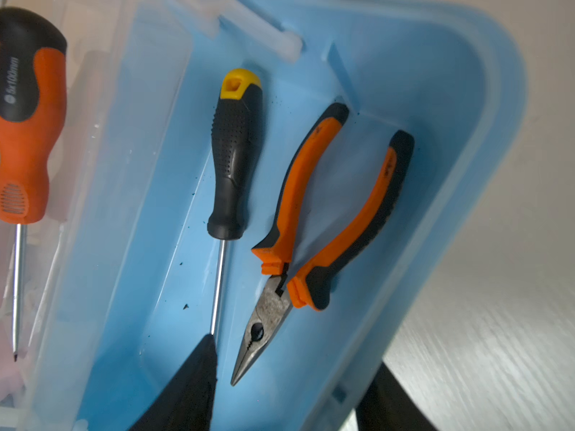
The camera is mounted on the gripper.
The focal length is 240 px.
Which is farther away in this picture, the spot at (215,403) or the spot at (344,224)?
spot at (215,403)

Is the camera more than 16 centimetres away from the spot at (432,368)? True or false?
false

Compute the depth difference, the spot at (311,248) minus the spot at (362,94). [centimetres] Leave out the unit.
2.9

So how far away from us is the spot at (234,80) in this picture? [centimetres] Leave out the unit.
13.3

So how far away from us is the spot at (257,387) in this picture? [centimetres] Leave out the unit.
15.9

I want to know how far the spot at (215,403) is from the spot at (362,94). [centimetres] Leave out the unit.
20.8

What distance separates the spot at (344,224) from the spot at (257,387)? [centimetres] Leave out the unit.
11.6

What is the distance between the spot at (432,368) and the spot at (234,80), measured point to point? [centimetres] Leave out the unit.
17.0

